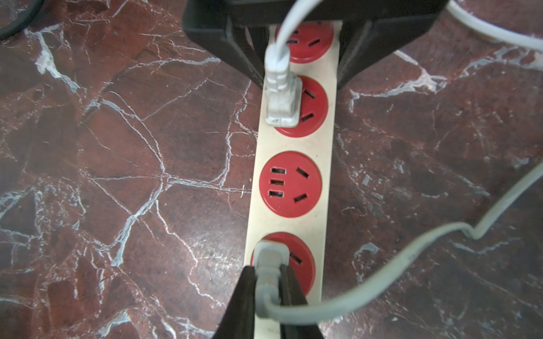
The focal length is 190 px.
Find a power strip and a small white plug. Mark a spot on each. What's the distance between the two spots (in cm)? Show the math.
Power strip: pixel (306, 226), depth ≈ 10.8 cm
Small white plug: pixel (281, 81), depth ≈ 8.3 cm
Gap in the image plane ≈ 6.8 cm
Depth gap = 10.8 - 8.3 = 2.5 cm
Total distance = sqrt(gap in the image plane^2 + depth gap^2) = sqrt(6.8^2 + 2.5^2) = 7.2 cm
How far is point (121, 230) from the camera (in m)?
0.161
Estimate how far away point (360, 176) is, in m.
0.136
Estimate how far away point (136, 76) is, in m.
0.176
